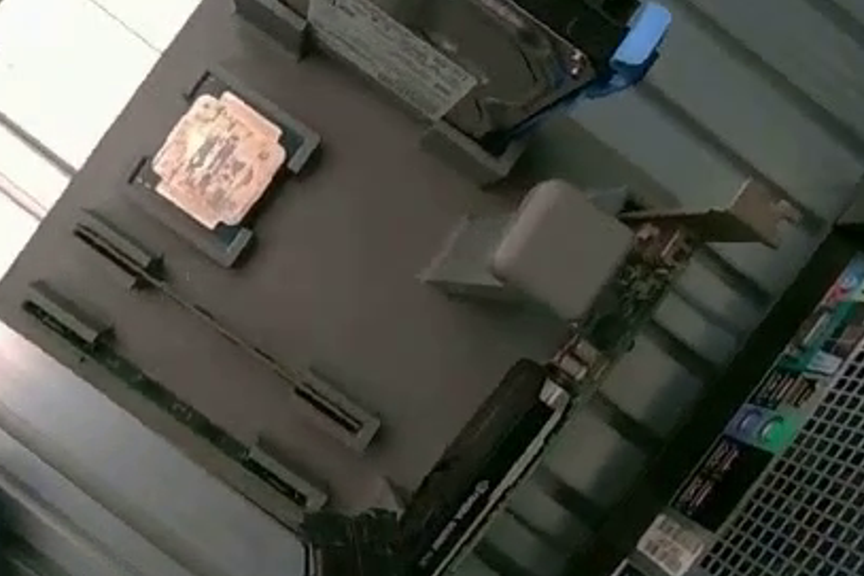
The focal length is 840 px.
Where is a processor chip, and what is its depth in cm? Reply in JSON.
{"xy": [211, 156], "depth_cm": 33.3}
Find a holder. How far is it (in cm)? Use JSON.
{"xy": [355, 273], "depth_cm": 34.7}
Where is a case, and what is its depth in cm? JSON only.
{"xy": [862, 528], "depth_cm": 25.2}
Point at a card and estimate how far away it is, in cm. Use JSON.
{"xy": [493, 432], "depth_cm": 28.8}
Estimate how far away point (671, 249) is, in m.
0.275
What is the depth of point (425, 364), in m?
0.347
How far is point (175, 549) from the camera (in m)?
0.351
